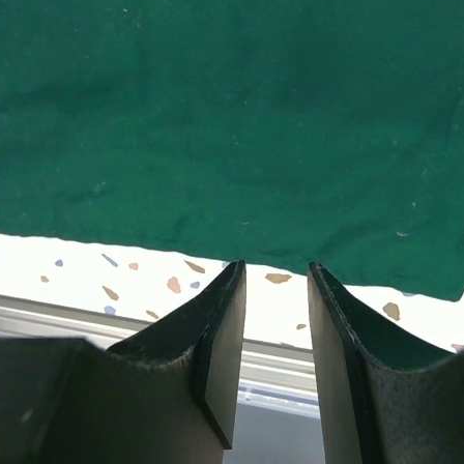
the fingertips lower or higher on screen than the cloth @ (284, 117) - lower
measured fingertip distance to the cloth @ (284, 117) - 3.5 inches
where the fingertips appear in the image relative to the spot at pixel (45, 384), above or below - above
